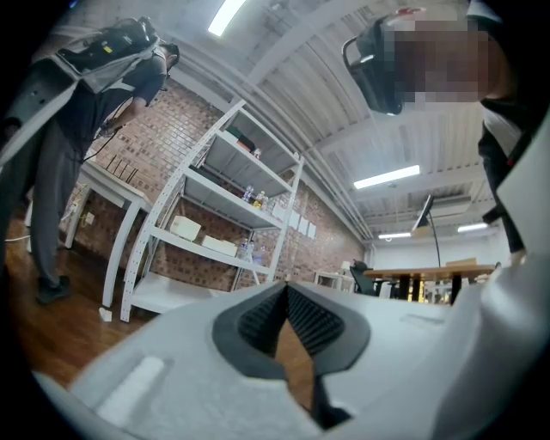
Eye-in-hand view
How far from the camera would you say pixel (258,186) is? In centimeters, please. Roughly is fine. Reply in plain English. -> The depth of pixel (258,186) is 140 cm.
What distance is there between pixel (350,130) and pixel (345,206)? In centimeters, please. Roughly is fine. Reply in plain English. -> Measured in 3D, the distance from pixel (350,130) to pixel (345,206) is 177 cm.
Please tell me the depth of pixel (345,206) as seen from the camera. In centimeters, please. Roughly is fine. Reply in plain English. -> In this image, the depth of pixel (345,206) is roughly 292 cm.
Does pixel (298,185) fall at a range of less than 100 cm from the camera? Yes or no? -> No
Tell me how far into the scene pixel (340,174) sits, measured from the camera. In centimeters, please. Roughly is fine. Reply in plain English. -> Seen from the camera, pixel (340,174) lies at a depth of 258 cm.
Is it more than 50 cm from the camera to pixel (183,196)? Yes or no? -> Yes
